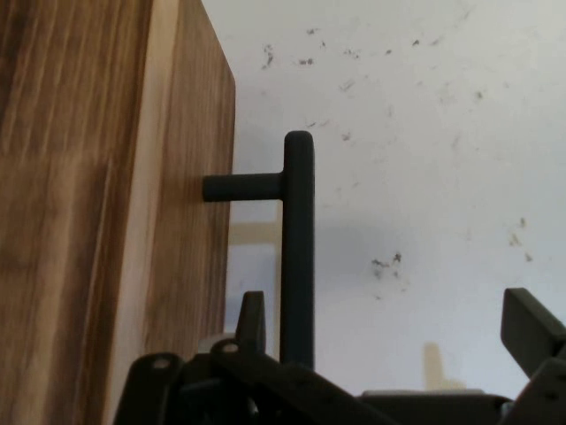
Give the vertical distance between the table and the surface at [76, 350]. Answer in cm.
13.4cm

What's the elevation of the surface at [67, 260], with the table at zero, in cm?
13.6cm

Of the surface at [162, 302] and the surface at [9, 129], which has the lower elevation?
The surface at [162, 302]

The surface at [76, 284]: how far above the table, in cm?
13.5cm

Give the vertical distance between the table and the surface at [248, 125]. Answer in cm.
0.0cm

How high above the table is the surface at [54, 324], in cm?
13.6cm

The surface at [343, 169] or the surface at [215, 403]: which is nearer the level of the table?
The surface at [343, 169]

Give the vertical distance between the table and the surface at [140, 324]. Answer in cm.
12.4cm

